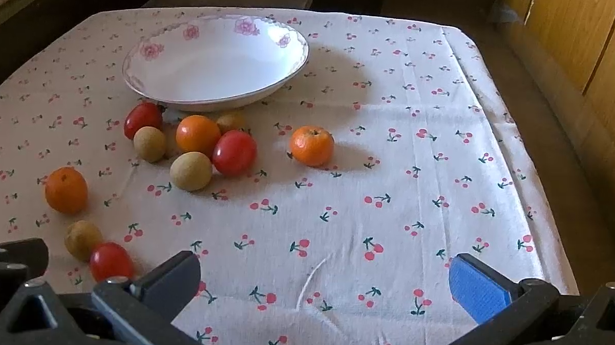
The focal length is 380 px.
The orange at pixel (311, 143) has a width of 33 mm.
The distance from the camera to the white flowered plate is 386 mm.
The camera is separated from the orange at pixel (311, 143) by 281 mm.
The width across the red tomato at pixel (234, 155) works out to 29 mm.
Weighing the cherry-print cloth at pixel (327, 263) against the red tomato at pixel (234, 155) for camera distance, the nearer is the cherry-print cloth.
